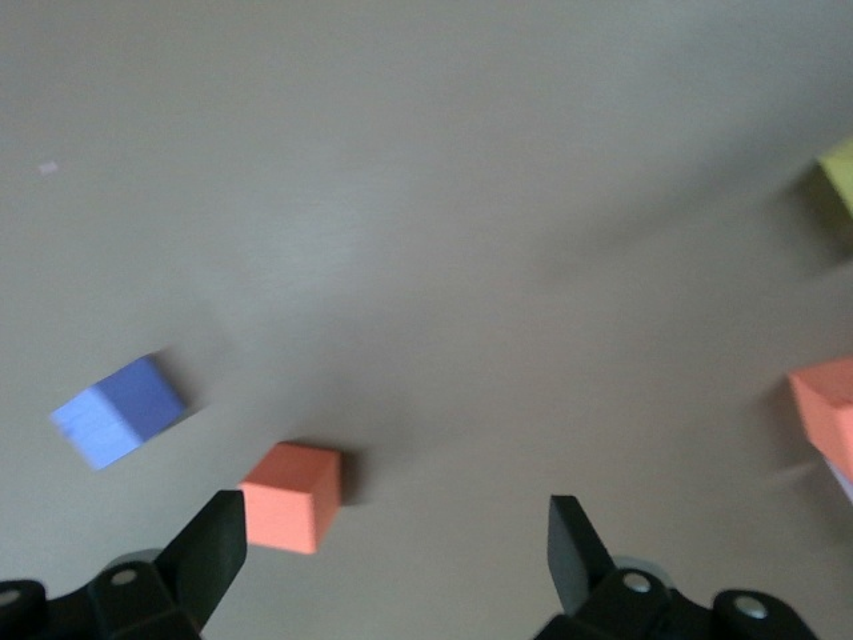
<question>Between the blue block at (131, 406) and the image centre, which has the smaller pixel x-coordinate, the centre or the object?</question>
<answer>the object</answer>
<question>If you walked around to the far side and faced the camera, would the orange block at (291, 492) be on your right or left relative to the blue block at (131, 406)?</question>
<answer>left</answer>
